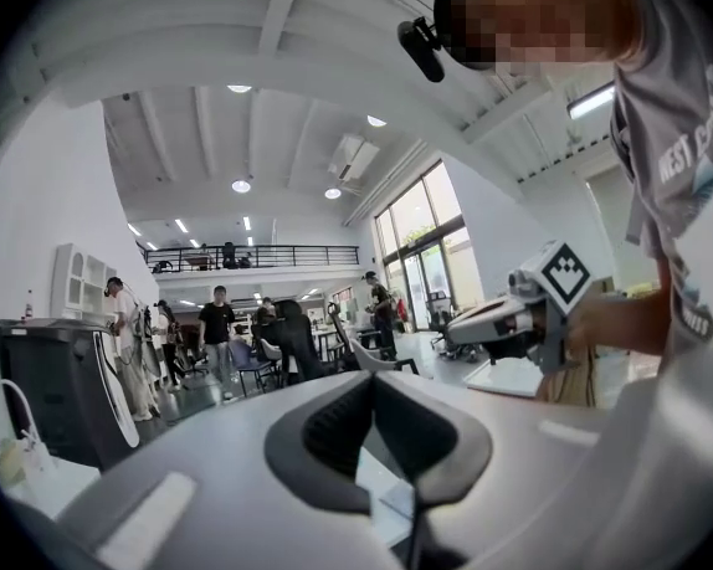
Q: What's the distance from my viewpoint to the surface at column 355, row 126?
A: 4.30 m
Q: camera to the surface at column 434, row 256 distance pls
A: 4.87 m
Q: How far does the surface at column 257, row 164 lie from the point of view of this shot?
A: 5.25 m
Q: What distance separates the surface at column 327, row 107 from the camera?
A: 3.65 m
